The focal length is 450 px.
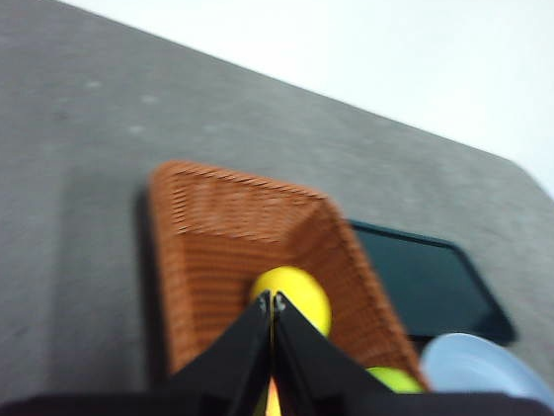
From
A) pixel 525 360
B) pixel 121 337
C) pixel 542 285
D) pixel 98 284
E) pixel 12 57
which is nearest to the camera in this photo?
pixel 121 337

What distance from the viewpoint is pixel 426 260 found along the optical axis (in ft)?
1.897

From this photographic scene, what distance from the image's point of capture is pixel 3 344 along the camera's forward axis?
0.273 m

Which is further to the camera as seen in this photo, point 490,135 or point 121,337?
point 490,135

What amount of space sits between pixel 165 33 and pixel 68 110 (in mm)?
281

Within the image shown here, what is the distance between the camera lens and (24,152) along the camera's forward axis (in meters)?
0.395

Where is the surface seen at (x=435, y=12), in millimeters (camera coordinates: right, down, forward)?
(268, -330, 769)

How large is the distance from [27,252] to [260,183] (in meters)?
0.201

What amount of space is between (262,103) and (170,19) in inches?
7.18

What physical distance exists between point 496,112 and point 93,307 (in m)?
0.916

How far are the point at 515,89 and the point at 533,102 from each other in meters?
0.068

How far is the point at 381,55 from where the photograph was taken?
80.5cm

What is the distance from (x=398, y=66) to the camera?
2.716 feet

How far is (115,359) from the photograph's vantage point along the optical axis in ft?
0.979

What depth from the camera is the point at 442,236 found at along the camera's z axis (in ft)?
2.148

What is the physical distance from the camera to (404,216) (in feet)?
2.108

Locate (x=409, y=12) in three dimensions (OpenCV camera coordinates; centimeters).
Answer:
(22.0, -32.5, 75.8)

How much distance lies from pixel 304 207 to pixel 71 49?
1.163 feet

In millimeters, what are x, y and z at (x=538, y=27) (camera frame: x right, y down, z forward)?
(478, -331, 834)

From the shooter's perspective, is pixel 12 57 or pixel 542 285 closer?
pixel 12 57

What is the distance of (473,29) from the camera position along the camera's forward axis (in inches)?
31.81

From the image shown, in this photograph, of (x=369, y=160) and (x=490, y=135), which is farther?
(x=490, y=135)

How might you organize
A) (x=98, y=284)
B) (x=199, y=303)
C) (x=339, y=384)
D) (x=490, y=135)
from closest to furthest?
1. (x=339, y=384)
2. (x=98, y=284)
3. (x=199, y=303)
4. (x=490, y=135)
